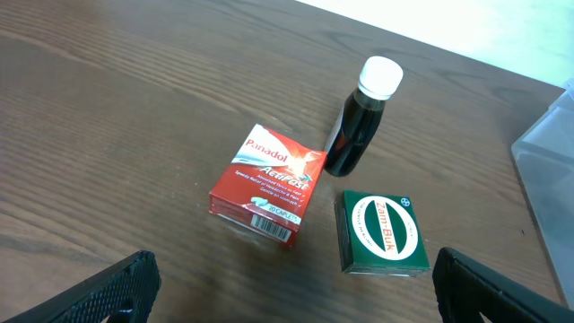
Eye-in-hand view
[request] What's the z-distance of point 179,162 from the camera?
[reply] Maybe 10.2 in.
[request] What's the range from the camera to point 215,177?
[reply] I'd say 10.2 in.
[request] Estimate the distance between the camera and point 496,14.
[reply] 19.5 in, roughly.
